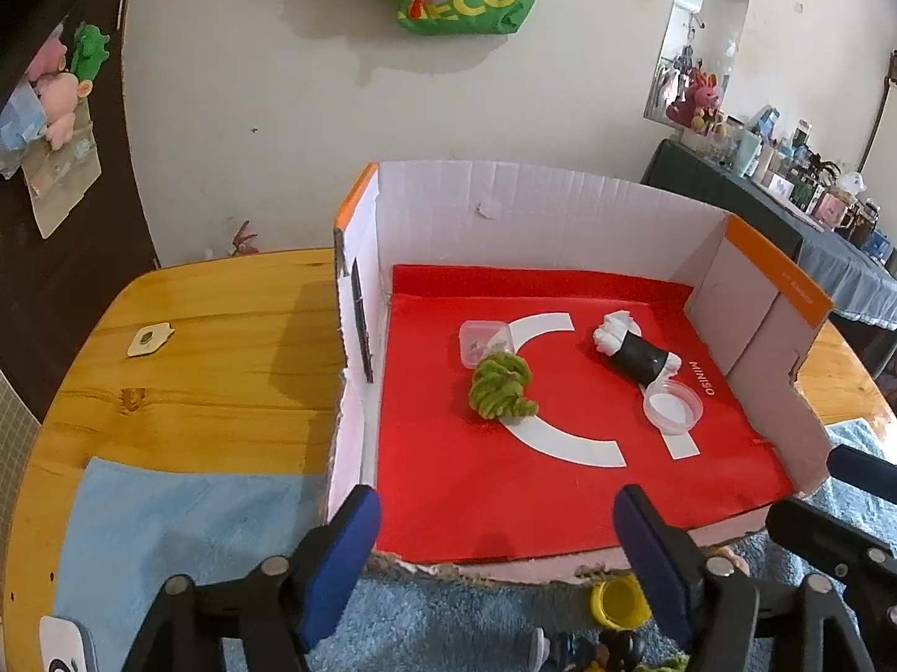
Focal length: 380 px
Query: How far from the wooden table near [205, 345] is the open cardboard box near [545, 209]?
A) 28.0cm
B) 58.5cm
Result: A) 28.0cm
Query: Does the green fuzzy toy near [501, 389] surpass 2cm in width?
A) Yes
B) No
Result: A) Yes
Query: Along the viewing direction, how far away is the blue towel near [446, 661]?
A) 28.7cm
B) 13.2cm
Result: B) 13.2cm
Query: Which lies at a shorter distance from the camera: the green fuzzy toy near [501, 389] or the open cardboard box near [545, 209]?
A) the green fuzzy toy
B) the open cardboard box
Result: A) the green fuzzy toy
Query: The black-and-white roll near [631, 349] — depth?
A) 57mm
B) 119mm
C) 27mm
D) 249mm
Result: D) 249mm
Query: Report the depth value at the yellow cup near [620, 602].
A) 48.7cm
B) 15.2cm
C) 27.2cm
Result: B) 15.2cm
